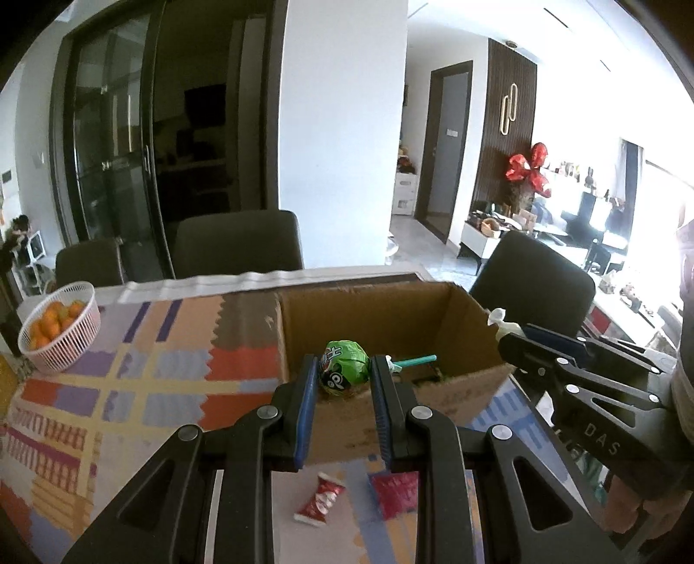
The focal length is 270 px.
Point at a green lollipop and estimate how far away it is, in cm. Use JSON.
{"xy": [343, 367], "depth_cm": 12.0}
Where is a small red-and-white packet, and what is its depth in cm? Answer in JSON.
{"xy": [321, 499], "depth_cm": 21.7}
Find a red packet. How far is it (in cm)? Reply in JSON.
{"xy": [397, 495], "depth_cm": 22.5}
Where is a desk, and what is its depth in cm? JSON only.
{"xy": [143, 382], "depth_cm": 32.4}
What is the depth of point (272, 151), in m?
1.095
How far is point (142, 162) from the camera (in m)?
1.023
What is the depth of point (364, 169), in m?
1.237
